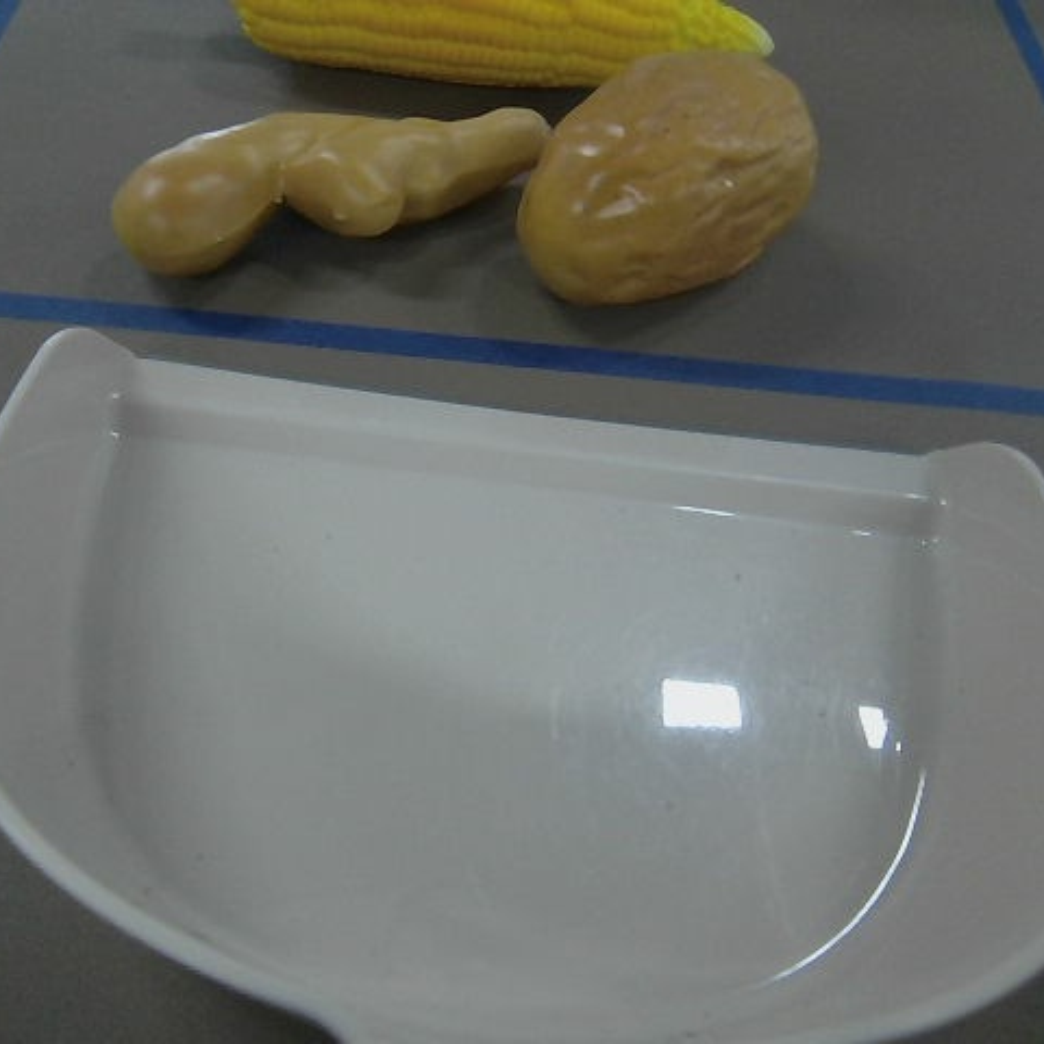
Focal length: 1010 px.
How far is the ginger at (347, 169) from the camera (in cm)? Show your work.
Actual size ≈ 13.2 cm
Endpoints: (114, 220), (546, 126)
Size in pixels = √((546 - 114)² + (220 - 126)²) = 442 px
Depth = focal length · actual size / size in pixels = 1010 · 13.2 / 442 = 30.2 cm
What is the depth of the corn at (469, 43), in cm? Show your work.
Actual size ≈ 17.5 cm
Endpoints: (257, 43), (771, 43)
Size in pixels = 771 - 257 = 514 px
Depth = focal length · actual size / size in pixels = 1010 · 17.5 / 514 = 34.4 cm
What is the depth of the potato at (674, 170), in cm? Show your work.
Actual size ≈ 8.4 cm
Endpoints: (519, 220), (811, 128)
Size in pixels = √((811 - 519)² + (220 - 128)²) = 306 px
Depth = focal length · actual size / size in pixels = 1010 · 8.4 / 306 = 27.7 cm
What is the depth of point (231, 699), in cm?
22.4
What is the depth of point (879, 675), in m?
0.236
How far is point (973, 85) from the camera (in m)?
0.381
